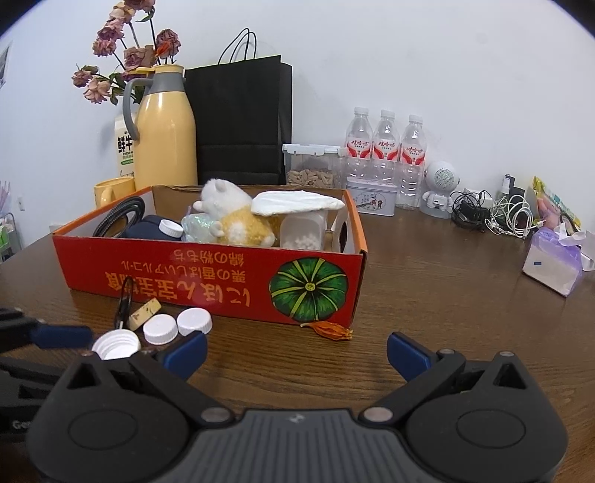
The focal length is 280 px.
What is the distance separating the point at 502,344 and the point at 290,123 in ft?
1.993

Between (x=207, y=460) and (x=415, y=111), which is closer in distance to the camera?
(x=207, y=460)

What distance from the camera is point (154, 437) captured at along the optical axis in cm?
4.3

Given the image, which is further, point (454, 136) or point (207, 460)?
point (454, 136)

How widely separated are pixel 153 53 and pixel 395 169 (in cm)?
62.1

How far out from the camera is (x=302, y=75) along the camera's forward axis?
1.812ft

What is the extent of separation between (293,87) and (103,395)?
2.301 feet

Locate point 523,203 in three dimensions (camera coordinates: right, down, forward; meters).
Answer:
(0.539, -0.156, 0.486)

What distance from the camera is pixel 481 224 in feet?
1.709

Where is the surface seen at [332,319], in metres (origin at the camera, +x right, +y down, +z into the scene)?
(0.028, 0.041, 0.221)

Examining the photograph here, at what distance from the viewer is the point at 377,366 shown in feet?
0.630

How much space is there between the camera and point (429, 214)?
589mm

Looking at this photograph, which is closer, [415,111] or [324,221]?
[324,221]

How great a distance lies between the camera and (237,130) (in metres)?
0.542

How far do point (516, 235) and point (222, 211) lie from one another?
637 millimetres

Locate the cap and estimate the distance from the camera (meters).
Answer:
(116, 344), 0.169 meters

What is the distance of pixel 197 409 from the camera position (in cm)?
5.7

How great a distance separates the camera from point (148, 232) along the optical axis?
280mm
